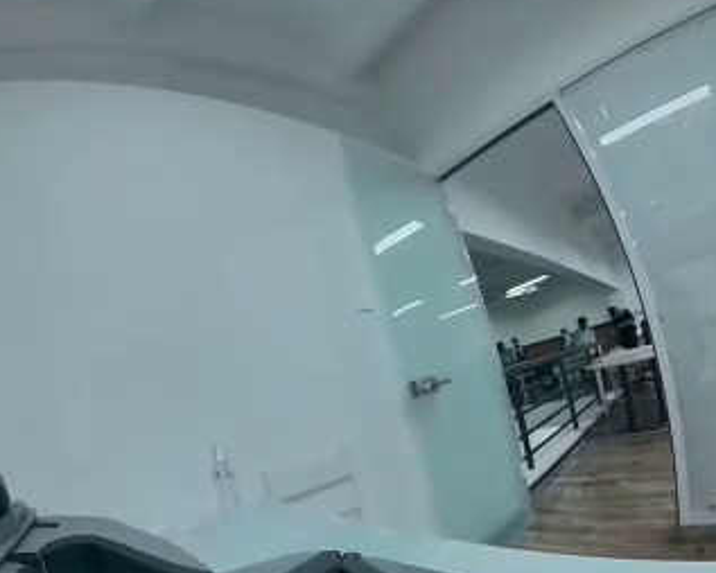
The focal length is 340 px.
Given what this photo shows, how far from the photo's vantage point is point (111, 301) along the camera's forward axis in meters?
0.911

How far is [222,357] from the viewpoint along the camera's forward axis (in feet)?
3.428

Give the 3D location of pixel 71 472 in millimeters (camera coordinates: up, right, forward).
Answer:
(-448, -774, 644)

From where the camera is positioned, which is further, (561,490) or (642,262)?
(561,490)

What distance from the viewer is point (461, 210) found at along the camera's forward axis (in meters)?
2.620

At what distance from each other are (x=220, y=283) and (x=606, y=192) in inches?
70.37

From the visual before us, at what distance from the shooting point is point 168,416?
86.8 cm

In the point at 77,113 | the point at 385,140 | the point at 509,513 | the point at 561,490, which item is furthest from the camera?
the point at 385,140

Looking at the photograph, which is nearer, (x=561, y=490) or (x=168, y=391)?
(x=168, y=391)

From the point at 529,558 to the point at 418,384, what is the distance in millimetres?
1033

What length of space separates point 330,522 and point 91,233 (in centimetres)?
111.9

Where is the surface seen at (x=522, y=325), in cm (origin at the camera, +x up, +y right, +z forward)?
(-39.9, 193.9, 381.2)

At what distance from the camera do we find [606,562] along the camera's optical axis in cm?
25.3

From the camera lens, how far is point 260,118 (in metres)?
1.628

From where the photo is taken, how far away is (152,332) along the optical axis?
947 mm

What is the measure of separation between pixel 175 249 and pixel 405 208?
1231 mm

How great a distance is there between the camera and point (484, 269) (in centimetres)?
379.3

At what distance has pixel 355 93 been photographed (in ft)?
8.486

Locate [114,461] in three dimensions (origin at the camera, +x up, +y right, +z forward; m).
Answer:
(-0.446, -0.680, 0.725)

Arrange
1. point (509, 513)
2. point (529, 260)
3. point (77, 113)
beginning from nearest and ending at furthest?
point (77, 113) → point (509, 513) → point (529, 260)

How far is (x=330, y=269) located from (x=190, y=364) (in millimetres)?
711

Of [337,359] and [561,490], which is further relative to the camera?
[561,490]

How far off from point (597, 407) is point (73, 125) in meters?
5.232
